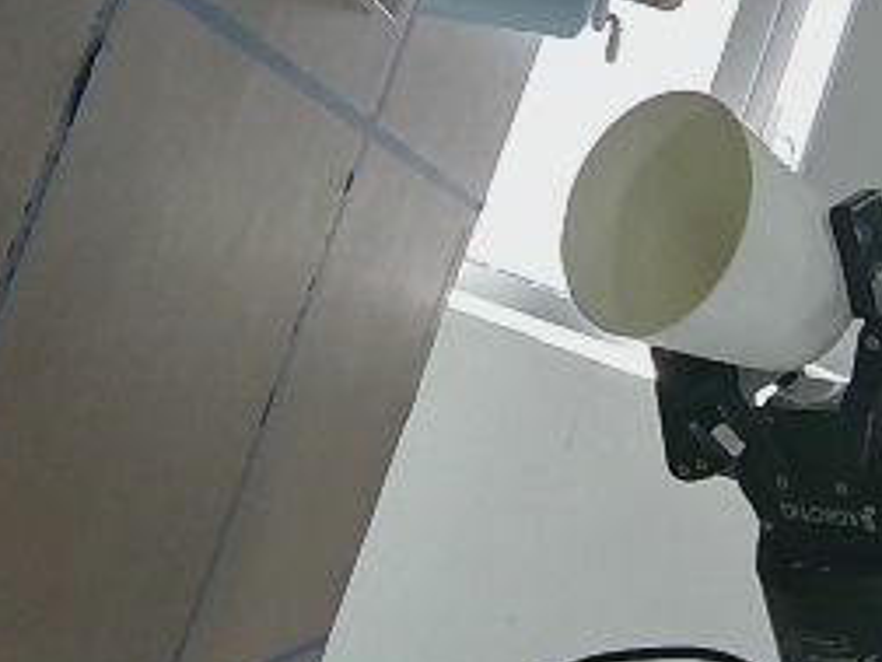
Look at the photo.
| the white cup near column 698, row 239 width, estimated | 9.6 centimetres |
